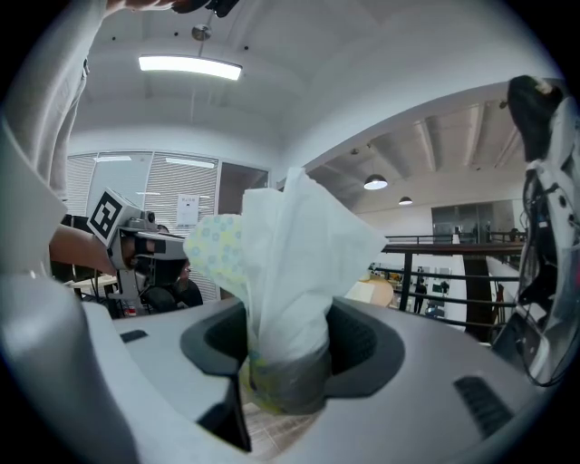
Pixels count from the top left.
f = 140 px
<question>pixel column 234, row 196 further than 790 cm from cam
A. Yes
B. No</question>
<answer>B</answer>
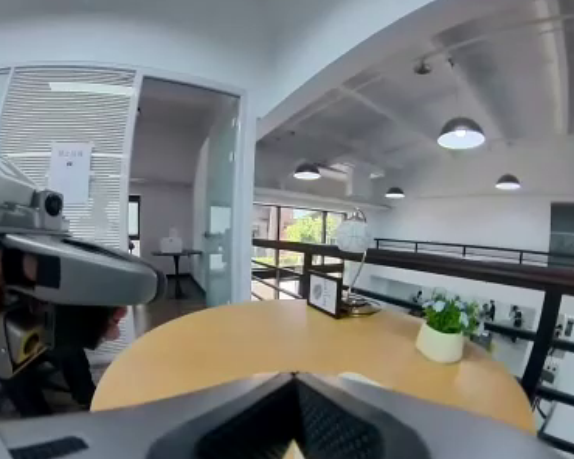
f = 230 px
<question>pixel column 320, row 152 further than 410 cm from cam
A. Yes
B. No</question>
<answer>A</answer>
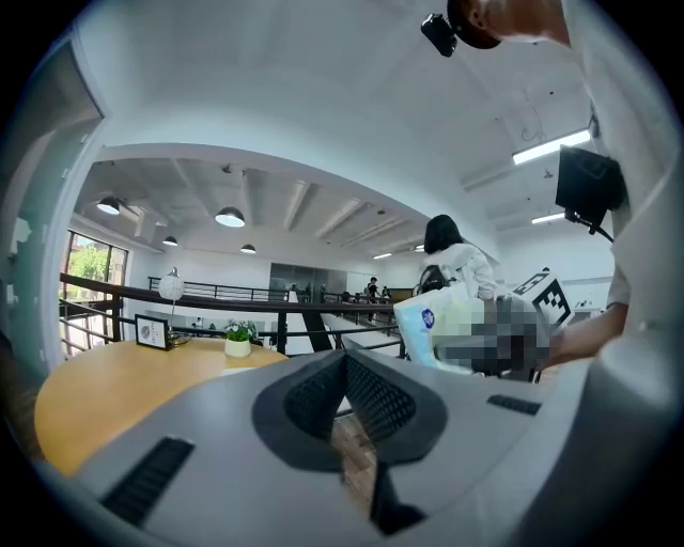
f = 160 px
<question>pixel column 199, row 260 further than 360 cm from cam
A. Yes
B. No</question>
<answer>A</answer>
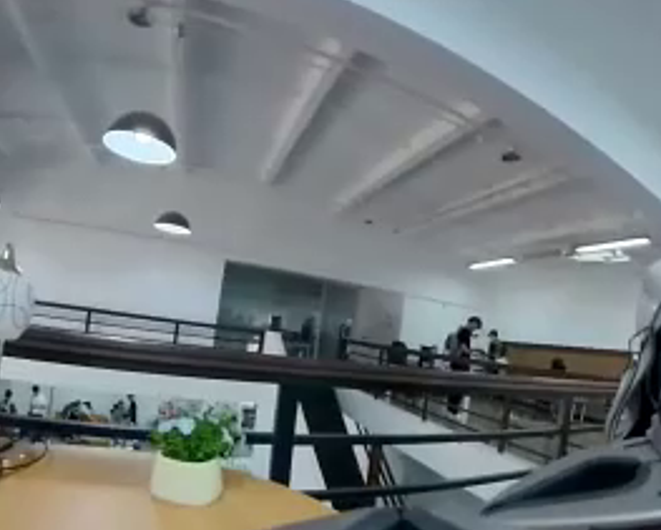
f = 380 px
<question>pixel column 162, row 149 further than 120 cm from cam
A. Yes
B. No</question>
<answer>A</answer>
